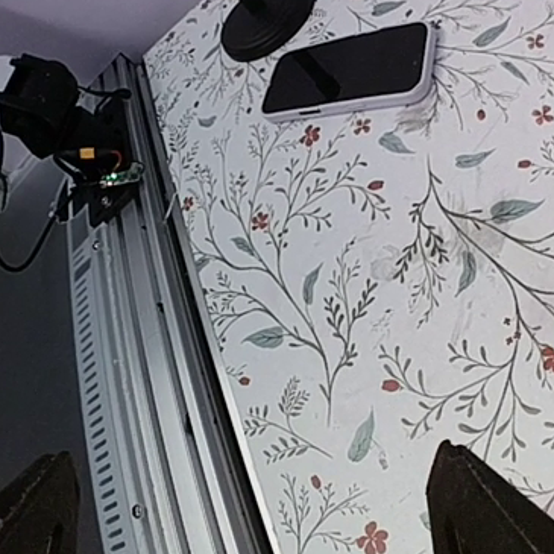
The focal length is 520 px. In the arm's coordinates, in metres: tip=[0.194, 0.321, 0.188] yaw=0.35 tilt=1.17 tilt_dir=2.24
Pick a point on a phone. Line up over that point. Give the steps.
Phone: pixel (380, 69)
Going straight down, the gripper lands at: (477, 493)
Offset right in the picture ≈ 0.005 m, ignoring height (the point only appears left of the landing spot because of the viewpoint)
Offset up in the picture ≈ 0.288 m
Picture right, in the arm's axes = (cos(yaw), sin(yaw)) = (cos(0.35), sin(0.35)) = (0.939, 0.343)
Picture up, in the arm's axes = (-sin(yaw), cos(yaw)) = (-0.343, 0.939)
Move = offset right × picture right + offset up × picture up = 0.005 × (0.939, 0.343) + 0.288 × (-0.343, 0.939) = (-0.094, 0.272) m
Target = tip + move = (0.194, 0.321) + (-0.094, 0.272) = (0.100, 0.593) m
Length of the move = √((-0.094)² + 0.272²) = 0.288 m
Lined up to begin with (within 0.02 m)? 0.288 ≥ 0.02, so no
